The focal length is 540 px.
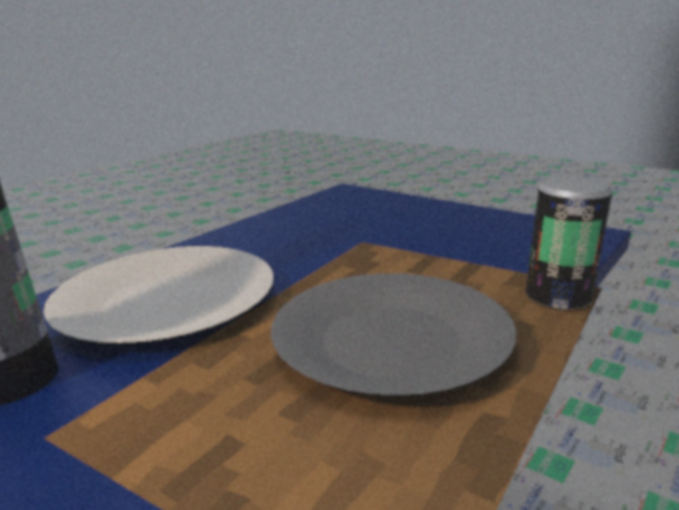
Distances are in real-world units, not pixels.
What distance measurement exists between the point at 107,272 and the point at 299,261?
0.229m

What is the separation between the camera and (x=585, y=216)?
502 millimetres

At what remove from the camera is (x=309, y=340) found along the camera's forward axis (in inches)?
19.36

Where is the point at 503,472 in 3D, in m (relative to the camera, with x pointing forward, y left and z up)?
(0.344, -0.107, -0.142)

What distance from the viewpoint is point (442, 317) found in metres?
0.531

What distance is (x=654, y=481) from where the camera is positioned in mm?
1333

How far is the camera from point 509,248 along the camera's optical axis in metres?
0.705

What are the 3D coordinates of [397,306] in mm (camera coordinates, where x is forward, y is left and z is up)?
(556, -60, -53)

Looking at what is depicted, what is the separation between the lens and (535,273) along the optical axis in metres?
0.547

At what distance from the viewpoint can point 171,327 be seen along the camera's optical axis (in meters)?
0.533

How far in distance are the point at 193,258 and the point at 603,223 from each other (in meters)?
0.462

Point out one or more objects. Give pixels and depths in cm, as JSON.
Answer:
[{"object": "can", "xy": [568, 242], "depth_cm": 51.3}, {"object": "plate", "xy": [392, 334], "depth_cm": 50.6}]

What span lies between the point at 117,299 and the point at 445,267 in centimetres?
38.0

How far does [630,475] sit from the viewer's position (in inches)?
53.36
